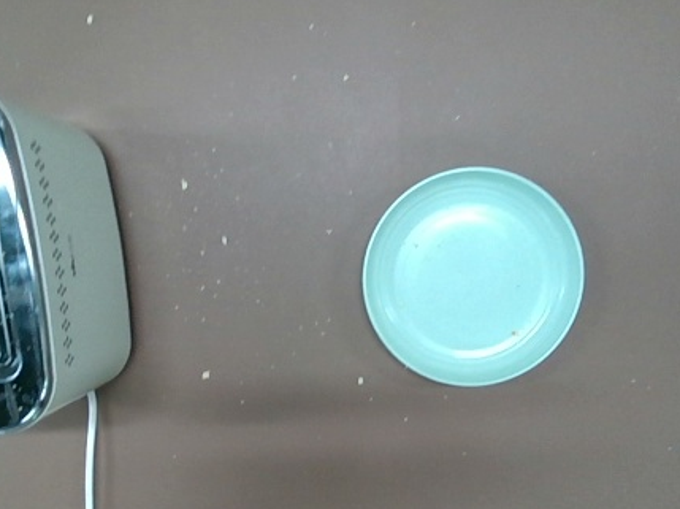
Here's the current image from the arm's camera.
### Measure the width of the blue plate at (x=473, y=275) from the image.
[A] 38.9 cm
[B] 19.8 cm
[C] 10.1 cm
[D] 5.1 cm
B

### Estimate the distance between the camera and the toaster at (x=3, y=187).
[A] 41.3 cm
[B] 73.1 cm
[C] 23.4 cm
A

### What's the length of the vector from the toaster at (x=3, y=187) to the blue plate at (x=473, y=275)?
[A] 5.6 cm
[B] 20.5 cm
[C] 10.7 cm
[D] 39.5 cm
D

